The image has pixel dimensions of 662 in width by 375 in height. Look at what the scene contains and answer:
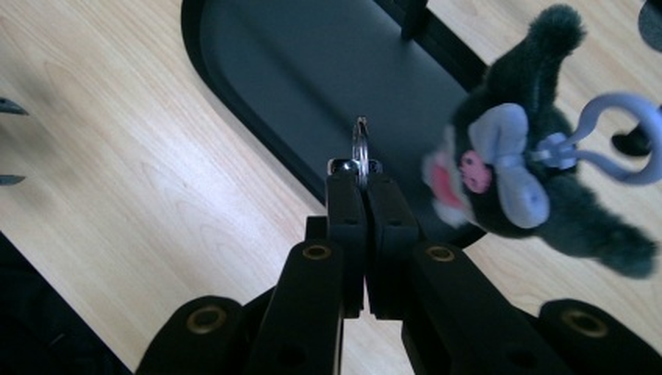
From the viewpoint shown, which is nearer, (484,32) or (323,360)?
(323,360)

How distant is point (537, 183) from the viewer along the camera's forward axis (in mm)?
122

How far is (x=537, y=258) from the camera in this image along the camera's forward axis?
266 millimetres

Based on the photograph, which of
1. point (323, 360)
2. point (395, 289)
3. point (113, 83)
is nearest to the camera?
point (323, 360)

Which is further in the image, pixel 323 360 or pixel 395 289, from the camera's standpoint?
pixel 395 289

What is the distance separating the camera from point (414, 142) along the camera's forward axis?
270 millimetres

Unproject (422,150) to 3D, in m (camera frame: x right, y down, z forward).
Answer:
(0.073, -0.029, 0.270)

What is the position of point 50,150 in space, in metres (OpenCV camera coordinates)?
(-0.247, -0.032, 0.298)

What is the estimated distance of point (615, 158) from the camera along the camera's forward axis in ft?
0.851

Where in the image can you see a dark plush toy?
(508, 180)

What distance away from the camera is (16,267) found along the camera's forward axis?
1.198 feet

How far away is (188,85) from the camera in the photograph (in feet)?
0.936

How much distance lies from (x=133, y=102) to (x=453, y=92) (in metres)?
0.267

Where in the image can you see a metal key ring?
[359, 147]

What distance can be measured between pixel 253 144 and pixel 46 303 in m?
0.306

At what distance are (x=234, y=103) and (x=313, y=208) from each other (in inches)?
4.26

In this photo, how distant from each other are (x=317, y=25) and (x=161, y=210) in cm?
20.2

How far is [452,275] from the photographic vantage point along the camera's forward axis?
0.066 meters

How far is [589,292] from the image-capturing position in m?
0.264
